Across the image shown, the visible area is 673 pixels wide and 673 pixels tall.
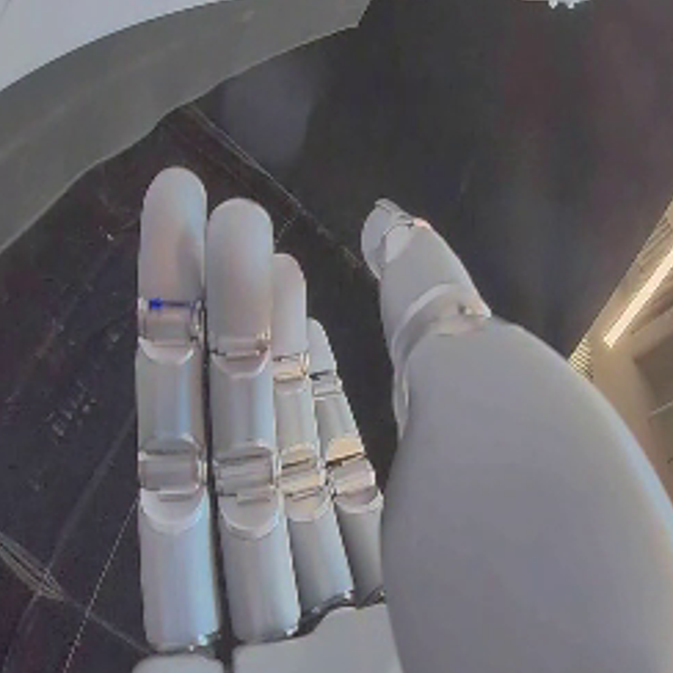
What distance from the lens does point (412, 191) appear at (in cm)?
92.5

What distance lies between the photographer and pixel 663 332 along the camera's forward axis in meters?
2.01

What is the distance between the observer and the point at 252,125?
0.92m

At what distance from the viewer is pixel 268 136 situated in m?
0.92

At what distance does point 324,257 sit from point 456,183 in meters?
0.37

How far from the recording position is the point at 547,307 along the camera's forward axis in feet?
3.32

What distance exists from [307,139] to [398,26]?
311 millimetres

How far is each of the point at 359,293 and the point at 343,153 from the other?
297 millimetres

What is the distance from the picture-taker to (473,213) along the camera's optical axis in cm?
91.8

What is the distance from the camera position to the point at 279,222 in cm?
94.8

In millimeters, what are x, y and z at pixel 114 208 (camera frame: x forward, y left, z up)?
(744, 490, 225)

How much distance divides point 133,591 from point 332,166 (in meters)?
0.87

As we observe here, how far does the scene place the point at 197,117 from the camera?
903mm

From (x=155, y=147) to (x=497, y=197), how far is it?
2.796 ft

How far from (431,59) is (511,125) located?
23.0 cm

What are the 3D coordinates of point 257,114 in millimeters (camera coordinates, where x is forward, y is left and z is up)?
(895, 213, 446)

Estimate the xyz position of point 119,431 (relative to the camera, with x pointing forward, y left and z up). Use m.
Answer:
(0.650, 0.416, -0.132)

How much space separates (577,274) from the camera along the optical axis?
0.93 m
